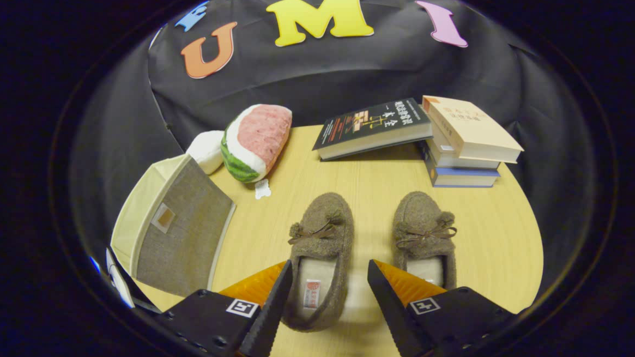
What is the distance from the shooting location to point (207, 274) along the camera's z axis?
23.4 cm

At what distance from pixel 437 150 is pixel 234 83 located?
748 millimetres

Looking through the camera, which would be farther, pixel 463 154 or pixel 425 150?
pixel 425 150

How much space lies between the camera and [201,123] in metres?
0.696

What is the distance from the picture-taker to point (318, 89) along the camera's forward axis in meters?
0.560

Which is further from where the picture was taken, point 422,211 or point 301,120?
point 301,120

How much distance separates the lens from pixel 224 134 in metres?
0.354

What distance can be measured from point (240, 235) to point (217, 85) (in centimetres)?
70.7

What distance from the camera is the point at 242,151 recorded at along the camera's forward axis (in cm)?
33.1

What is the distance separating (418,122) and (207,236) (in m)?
0.470

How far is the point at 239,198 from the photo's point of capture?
0.369 metres

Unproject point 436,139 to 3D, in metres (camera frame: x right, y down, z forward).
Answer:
(0.222, -0.088, 0.268)

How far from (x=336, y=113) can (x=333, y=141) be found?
31.1cm

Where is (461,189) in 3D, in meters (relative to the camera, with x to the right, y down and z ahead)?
(0.278, 0.021, 0.256)

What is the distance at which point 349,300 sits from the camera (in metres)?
0.169

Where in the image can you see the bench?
[498, 231]

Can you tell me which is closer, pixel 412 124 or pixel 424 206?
pixel 424 206

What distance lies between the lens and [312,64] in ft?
1.609
